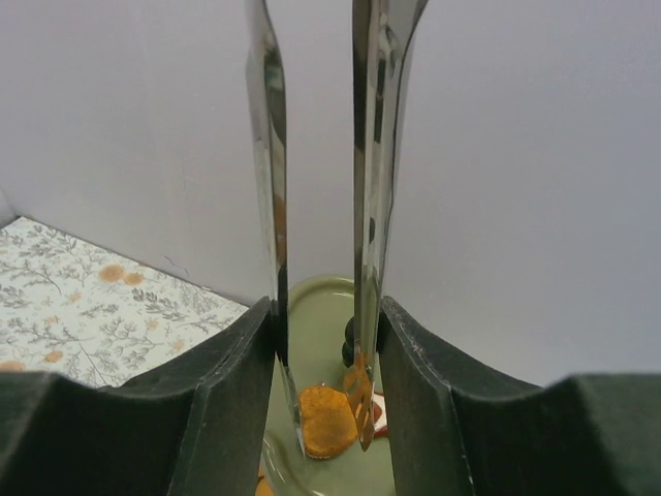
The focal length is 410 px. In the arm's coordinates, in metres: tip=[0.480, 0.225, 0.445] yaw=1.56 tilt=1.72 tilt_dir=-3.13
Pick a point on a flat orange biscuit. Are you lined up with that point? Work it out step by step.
Flat orange biscuit: at (324, 422)
Spot straight below the gripper: (298, 474)
Error right in the picture ≈ 0.016 m
Error up in the picture ≈ 0.034 m
Picture right, in the arm's axes = (cos(yaw), sin(yaw)) = (cos(1.56), sin(1.56)) = (0.011, 1.000)
Picture up, in the arm's axes = (-sin(yaw), cos(yaw)) = (-1.000, 0.011)
Move = error right × picture right + error up × picture up = 0.016 × (0.011, 1.000) + 0.034 × (-1.000, 0.011) = (-0.034, 0.016) m
New position = tip + move = (0.480, 0.225) + (-0.034, 0.016) = (0.446, 0.241) m
Length of the move = √((-0.034)² + 0.016²) = 0.038 m
Lined up (within 0.02 m)? 0.038 ≥ 0.02, so no
